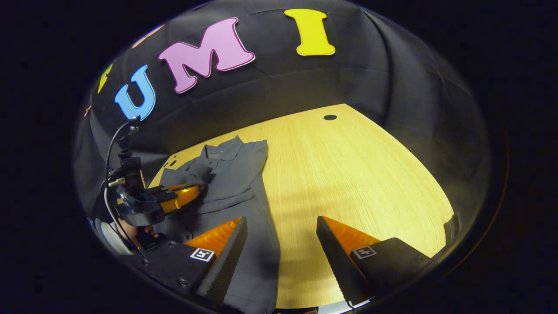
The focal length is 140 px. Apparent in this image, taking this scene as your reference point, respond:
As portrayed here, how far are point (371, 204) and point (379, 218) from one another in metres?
0.04

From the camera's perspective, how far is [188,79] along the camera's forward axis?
1.249 ft

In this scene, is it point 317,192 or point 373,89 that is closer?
point 317,192

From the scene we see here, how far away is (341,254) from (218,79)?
0.63 m

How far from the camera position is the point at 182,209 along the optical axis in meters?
0.30

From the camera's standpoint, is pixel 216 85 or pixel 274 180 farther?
pixel 216 85

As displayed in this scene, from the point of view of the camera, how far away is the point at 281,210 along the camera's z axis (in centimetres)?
25.5

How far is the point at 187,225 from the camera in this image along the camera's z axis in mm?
263

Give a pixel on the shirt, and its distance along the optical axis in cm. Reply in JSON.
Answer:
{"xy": [237, 174], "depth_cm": 35.3}

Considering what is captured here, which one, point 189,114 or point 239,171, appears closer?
point 239,171

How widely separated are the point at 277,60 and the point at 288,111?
11.06 inches

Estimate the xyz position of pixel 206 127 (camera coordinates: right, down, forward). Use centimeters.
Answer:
(-36.5, -18.5, 61.8)

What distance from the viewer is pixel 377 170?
25.4 centimetres

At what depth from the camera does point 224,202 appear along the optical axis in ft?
0.97

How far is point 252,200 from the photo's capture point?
0.953 ft

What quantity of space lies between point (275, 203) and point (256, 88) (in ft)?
1.63

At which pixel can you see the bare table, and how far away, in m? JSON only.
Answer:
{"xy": [348, 174], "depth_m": 0.275}

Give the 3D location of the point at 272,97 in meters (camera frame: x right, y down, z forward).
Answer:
(-0.032, -0.308, 0.548)

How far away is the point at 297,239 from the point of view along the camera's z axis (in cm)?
19.7
